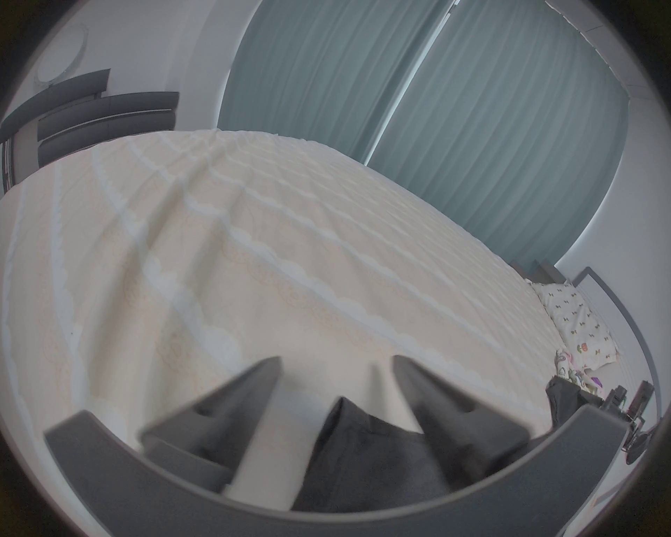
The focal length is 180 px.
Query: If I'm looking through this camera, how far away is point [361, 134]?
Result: 107 cm
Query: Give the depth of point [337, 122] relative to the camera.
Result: 107 cm
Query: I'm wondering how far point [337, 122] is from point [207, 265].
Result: 141 cm
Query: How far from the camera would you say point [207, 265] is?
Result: 11 cm
